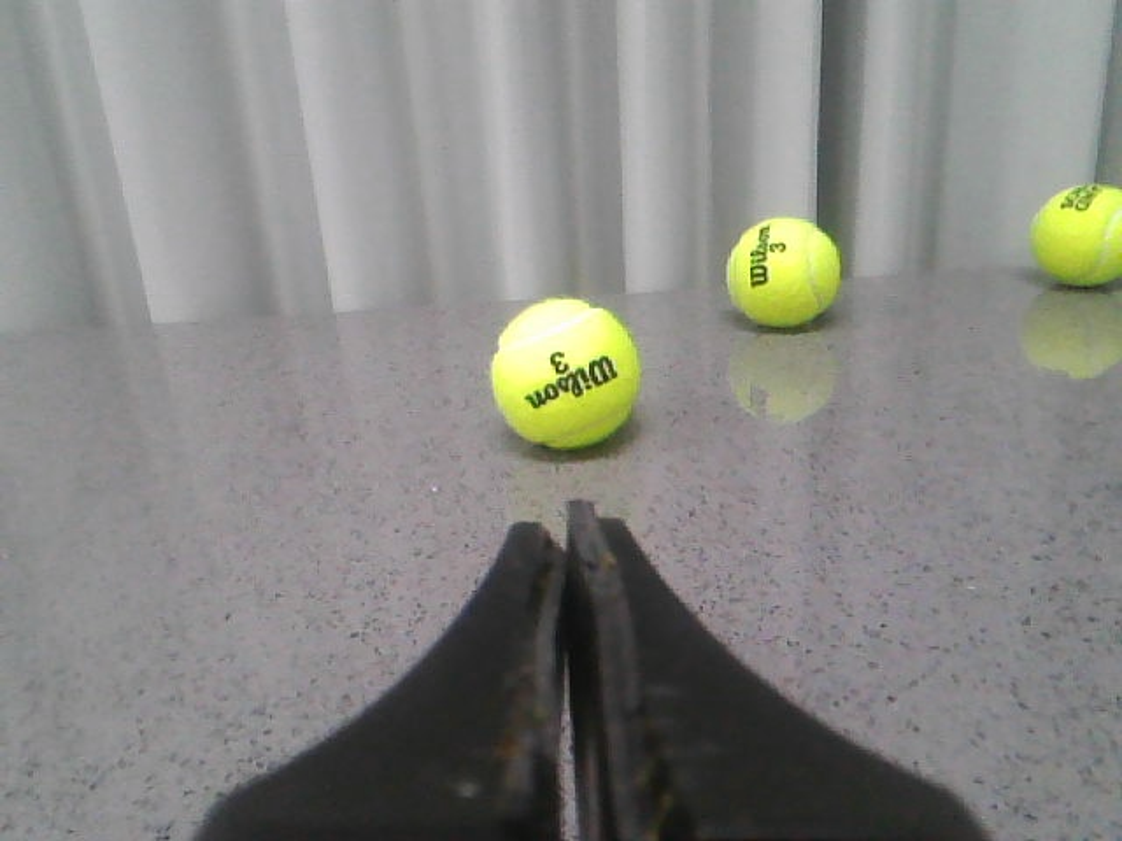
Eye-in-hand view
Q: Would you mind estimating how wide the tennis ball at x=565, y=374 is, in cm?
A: Somewhere near 6.7 centimetres.
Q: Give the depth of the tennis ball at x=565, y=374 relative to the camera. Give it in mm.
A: The camera is 363 millimetres from the tennis ball at x=565, y=374.
